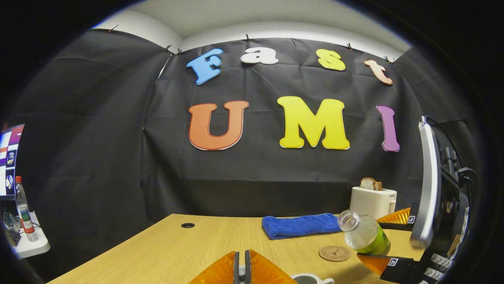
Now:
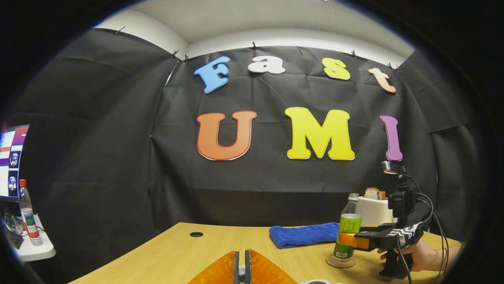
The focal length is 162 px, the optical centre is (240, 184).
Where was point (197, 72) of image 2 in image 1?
[189, 64]
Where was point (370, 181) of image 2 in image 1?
[365, 171]
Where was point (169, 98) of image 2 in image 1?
[161, 91]
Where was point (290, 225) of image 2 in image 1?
[283, 215]
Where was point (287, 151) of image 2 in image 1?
[280, 140]
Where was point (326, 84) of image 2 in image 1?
[321, 74]
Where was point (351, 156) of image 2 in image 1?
[346, 145]
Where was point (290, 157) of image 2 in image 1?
[283, 145]
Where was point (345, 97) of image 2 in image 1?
[340, 87]
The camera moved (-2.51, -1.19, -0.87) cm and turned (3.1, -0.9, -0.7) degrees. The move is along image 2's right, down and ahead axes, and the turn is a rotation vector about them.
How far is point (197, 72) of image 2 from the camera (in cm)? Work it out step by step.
Same point in image 1: (189, 64)
Lens distortion: too large to triangulate
Depth ≈ 86.1 cm
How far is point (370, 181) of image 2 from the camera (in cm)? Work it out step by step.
Same point in image 1: (365, 171)
Lens distortion: too large to triangulate
Depth ≈ 61.5 cm
